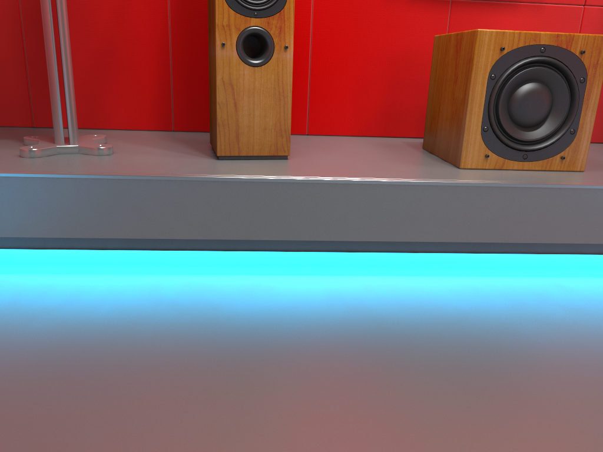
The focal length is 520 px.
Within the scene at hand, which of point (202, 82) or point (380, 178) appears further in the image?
point (202, 82)

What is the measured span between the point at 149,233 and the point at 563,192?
3.30 ft

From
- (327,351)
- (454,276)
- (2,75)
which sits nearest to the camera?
(327,351)

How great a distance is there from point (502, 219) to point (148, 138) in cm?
115

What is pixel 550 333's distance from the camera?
3.52 feet

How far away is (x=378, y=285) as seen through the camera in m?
1.28

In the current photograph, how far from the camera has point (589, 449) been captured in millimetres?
744

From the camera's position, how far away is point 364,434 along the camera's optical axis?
0.76 m

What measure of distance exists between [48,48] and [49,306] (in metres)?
0.69

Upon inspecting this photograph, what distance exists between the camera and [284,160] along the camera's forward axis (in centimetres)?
146

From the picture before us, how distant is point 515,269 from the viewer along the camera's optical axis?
4.63 ft

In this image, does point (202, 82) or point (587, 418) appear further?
point (202, 82)

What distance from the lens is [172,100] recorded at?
75.1 inches

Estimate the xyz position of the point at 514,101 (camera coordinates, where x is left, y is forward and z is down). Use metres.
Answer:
(-0.57, 1.39, -0.33)

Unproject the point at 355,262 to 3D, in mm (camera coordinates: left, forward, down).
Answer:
(-146, 1415, 100)

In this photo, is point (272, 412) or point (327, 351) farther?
point (327, 351)

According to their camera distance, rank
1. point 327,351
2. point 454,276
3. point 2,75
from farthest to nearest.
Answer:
1. point 2,75
2. point 454,276
3. point 327,351

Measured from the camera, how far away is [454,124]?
4.81 ft

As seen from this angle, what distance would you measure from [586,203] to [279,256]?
0.79 metres

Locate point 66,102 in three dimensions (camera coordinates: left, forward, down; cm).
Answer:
(63, 140, -33)

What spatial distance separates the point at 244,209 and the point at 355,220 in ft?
0.88

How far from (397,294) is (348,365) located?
0.34 meters

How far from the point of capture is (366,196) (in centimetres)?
125
